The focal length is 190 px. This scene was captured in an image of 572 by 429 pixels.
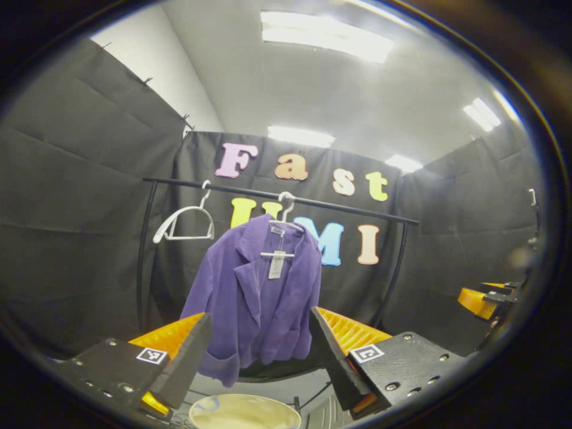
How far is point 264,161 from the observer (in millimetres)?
1361

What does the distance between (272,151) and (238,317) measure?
128.7cm

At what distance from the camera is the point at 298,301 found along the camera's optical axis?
538 millimetres

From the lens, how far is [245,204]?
49.35 inches

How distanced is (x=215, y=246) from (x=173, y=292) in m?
1.02

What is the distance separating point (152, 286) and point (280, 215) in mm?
1095

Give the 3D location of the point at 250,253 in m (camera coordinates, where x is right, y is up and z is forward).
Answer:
(-0.079, -0.101, 0.419)

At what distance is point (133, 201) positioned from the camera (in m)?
0.87

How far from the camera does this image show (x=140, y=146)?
0.86 m

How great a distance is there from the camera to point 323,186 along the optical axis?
1.30m

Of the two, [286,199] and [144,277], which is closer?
[286,199]

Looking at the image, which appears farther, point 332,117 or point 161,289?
point 332,117

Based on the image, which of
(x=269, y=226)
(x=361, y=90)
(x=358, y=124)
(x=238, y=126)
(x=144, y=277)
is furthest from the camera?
(x=238, y=126)

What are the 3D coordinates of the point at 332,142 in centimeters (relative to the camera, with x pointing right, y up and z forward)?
(91.1, 150.2, 323.5)

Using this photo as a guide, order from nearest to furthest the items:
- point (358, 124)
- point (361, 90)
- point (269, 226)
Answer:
point (269, 226), point (361, 90), point (358, 124)

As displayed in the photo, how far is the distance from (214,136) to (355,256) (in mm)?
1444

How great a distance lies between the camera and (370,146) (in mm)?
3081

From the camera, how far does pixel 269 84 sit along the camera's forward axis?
6.695ft

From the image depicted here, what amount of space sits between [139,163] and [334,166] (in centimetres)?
133.7

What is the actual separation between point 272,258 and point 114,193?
0.94 meters

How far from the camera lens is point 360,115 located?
7.729ft

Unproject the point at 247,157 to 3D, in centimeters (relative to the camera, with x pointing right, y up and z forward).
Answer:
(-27.4, 48.2, 133.6)

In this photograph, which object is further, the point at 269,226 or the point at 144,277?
the point at 144,277
